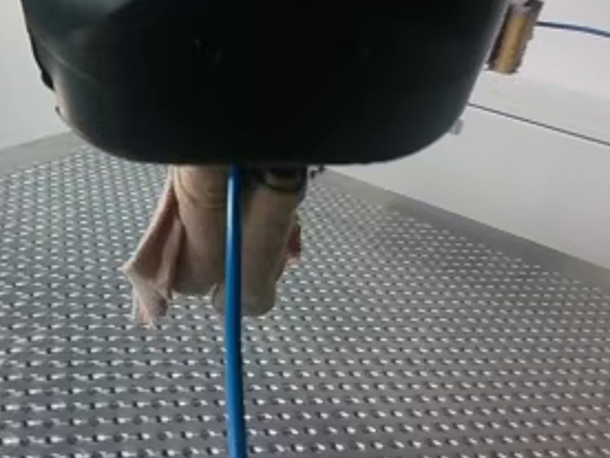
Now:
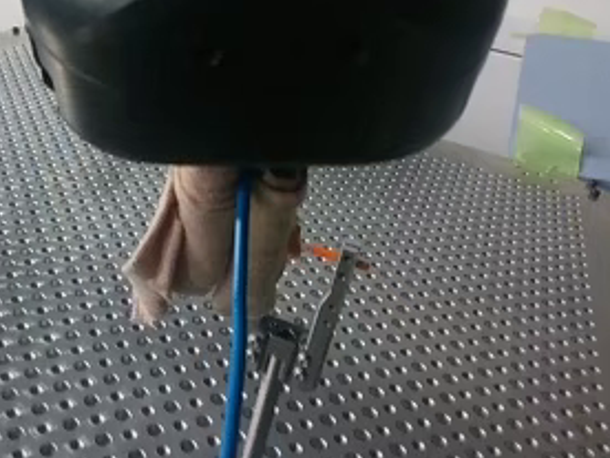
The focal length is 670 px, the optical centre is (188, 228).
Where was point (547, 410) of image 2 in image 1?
out of view
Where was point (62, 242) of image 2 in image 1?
[189, 369]
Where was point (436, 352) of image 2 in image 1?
out of view
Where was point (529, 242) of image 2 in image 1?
out of view
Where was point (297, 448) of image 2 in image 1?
out of view
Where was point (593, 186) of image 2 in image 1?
out of view
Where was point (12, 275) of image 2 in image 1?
[137, 406]
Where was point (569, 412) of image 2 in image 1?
out of view
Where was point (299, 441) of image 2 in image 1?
out of view
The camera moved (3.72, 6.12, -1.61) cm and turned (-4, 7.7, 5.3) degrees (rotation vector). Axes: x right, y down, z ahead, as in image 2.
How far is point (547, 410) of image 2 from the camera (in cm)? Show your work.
Same point in image 1: out of view, so can't triangulate
Depth: about 41.4 cm
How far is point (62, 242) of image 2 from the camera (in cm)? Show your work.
Same point in image 1: (189, 369)
Lens distortion: small
Without the rotation = (189, 369) rotated by (4, -7.7, -5.3) degrees = (110, 325)
Parallax in y = 325 - 242 = 83 px
Pixels from centre = 325 - 228 = 97 px
Depth = (focal length * move down - pixels from centre * move ahead) / parallax = (670 * 6.12 - 97 * (-1.61)) / 83 = (4100.4 - (-156.17)) / 83 = 4256.57 / 83 = 51.3 cm
